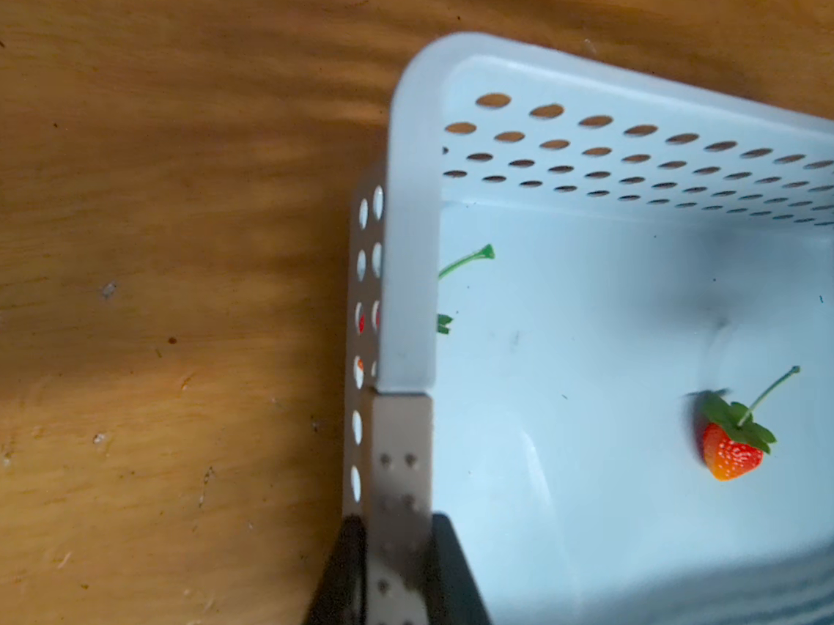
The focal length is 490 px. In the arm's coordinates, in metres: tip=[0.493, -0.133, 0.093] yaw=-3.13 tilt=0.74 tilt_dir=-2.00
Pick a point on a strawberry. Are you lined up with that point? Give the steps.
Strawberry: at (737, 441)
Spot straight below the gripper: (377, 533)
Offset right in the picture ~ 0.185 m
Offset up in the picture ~ -0.002 m
Picture right, in the arm's axes = (cos(yaw), sin(yaw)) = (cos(-3.13), sin(-3.13)) = (-1.000, -0.012)
Picture up, in the arm's axes = (-sin(yaw), cos(yaw)) = (0.012, -1.000)
Move = offset right * picture right + offset up * picture up = 0.185 * (-1.000, -0.012) + (-0.002) * (0.012, -1.000) = (-0.185, 0.000) m
Target = tip + move = (0.493, -0.133) + (-0.185, 0.000) = (0.308, -0.133) m
Distance to move = sqrt((-0.185)**2 + 0.000**2) = 0.185 m
Lined up (within 0.02 m)? 0.185 >= 0.02, so no
